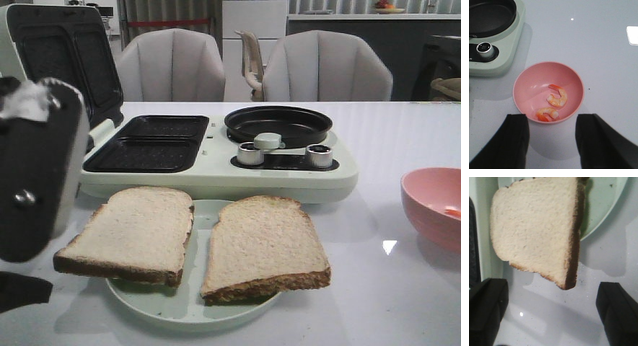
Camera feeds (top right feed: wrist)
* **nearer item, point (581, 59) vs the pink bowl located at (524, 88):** The pink bowl located at (524, 88)
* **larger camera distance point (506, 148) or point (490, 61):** Point (490, 61)
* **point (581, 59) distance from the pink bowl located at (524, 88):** 0.17 metres
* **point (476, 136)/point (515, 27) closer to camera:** Point (476, 136)
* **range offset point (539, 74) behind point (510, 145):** 0.29 metres
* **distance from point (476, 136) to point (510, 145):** 0.30 metres
